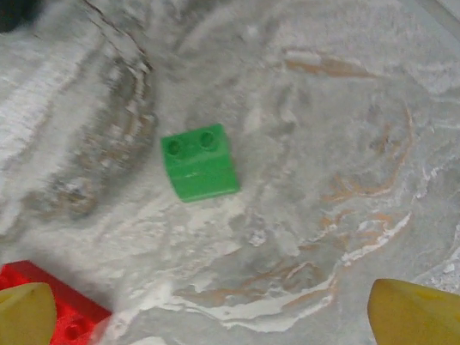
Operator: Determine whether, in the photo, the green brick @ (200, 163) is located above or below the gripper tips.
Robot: Above.
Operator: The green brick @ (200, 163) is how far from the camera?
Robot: 16.0 centimeters.
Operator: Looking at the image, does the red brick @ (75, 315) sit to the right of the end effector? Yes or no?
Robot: No.
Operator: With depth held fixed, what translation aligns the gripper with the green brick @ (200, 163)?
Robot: Left by 0.5 centimeters, up by 0.7 centimeters.
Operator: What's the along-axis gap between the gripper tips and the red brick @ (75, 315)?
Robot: 5.3 centimeters.
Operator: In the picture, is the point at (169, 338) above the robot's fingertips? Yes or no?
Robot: No.
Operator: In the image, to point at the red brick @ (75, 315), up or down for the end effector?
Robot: Down.
